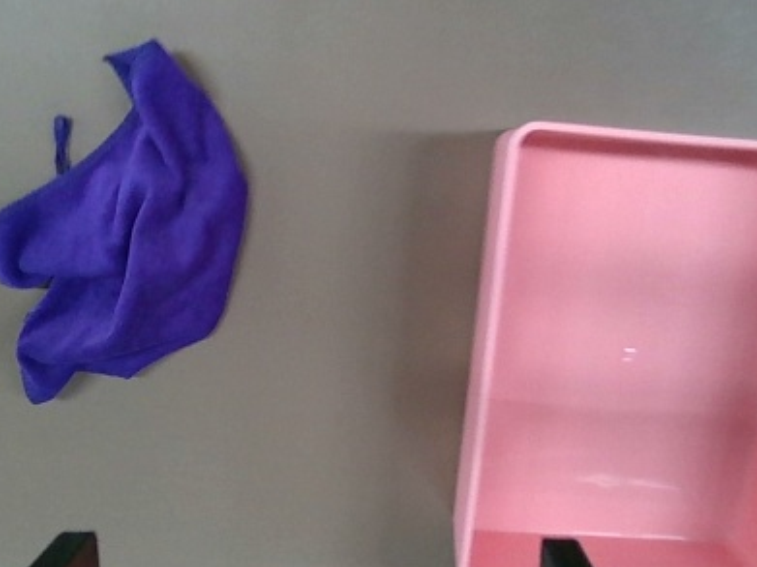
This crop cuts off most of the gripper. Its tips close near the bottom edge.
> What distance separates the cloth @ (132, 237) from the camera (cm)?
Roughly 47 centimetres from the viewpoint.
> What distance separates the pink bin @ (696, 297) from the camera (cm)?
Roughly 52 centimetres from the viewpoint.
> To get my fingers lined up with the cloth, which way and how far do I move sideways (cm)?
Maybe 14 centimetres left.
